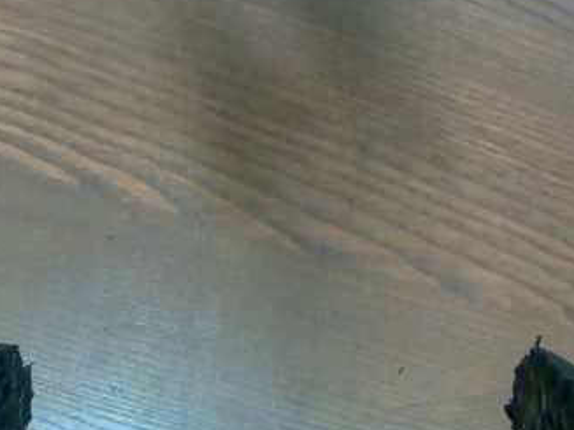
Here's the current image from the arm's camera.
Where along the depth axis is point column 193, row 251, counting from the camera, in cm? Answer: It's about 32.9 cm away.
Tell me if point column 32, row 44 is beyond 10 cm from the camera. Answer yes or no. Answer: Yes
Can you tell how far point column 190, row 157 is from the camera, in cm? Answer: Estimated at 33.7 cm.
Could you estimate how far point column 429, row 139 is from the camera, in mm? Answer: 361 mm or so.
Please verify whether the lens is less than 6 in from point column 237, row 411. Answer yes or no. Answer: No
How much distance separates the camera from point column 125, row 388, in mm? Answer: 314 mm from the camera.
